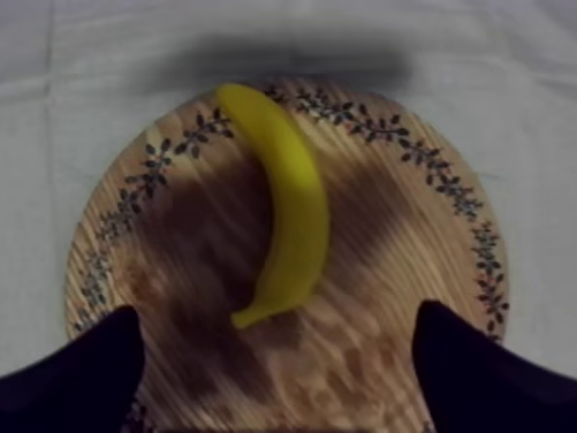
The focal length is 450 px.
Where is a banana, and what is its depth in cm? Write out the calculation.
Position in the image: (293, 270)
Endpoints: (269, 98), (283, 311)
Apparent span = √((283 - 269)² + (311 - 98)²) = 213 px
Actual span ≈ 12.5 cm
Distance from the camera = focal length · actual span / apparent span = 450 · 12.5 / 213 = 26.4 cm
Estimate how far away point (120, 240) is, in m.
0.265
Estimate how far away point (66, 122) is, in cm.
26.3
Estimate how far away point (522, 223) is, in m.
0.307
